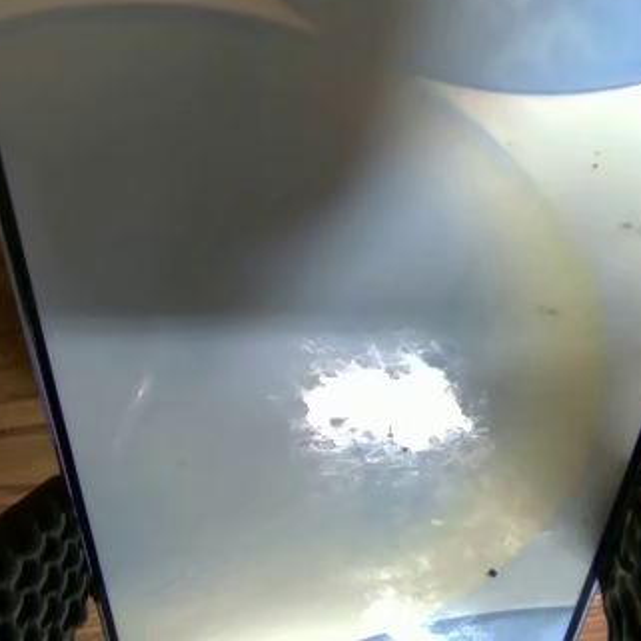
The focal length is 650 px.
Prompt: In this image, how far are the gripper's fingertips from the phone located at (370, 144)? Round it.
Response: That's about 6cm.

